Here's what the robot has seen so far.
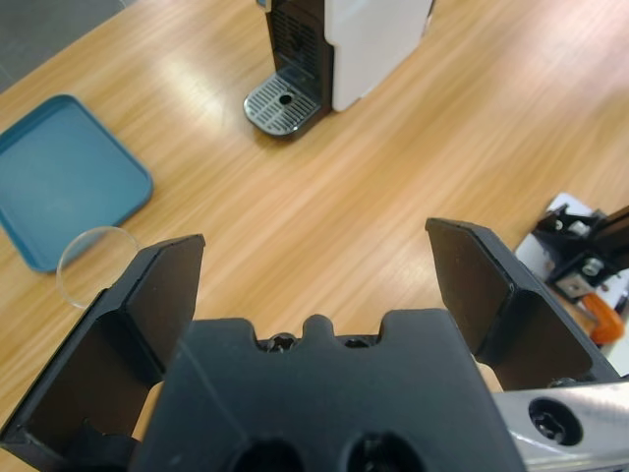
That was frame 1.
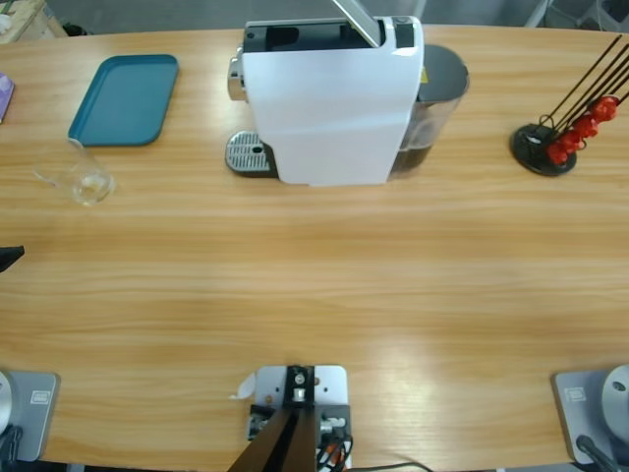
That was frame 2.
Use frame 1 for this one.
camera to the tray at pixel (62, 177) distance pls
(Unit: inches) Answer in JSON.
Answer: {"value_in": 14.4}
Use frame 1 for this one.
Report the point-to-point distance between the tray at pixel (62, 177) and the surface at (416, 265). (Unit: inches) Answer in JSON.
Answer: {"value_in": 17.8}
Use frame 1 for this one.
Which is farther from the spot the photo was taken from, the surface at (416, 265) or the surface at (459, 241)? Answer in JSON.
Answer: {"value": "surface at (416, 265)"}
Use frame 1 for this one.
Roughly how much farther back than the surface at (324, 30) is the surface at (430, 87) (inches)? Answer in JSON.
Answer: {"value_in": 4.8}
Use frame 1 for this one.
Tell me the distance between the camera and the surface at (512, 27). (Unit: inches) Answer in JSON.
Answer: {"value_in": 17.1}
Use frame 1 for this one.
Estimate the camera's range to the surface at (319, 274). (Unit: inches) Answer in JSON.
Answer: {"value_in": 12.7}
